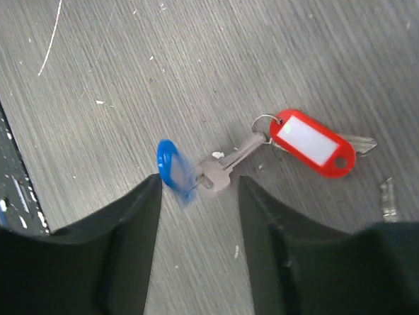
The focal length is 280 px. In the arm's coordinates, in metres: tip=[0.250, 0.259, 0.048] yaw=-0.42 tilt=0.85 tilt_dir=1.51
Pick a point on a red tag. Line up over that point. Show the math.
Red tag: at (310, 144)
Spot straight below the gripper: (215, 173)
Offset right in the picture ~ 0.055 m
Offset up in the picture ~ 0.019 m
Picture right, in the arm's axes = (cos(yaw), sin(yaw)) = (cos(-0.42), sin(-0.42)) = (0.913, -0.408)
Picture up, in the arm's axes = (-sin(yaw), cos(yaw)) = (0.408, 0.913)
Move = offset right * picture right + offset up * picture up = 0.055 * (0.913, -0.408) + 0.019 * (0.408, 0.913) = (0.058, -0.005) m
Target = tip + move = (0.250, 0.259) + (0.058, -0.005) = (0.308, 0.254) m
Length of the move = sqrt(0.058**2 + (-0.005)**2) = 0.058 m
Already lined up (within 0.02 m)? 0.058 >= 0.02, so no
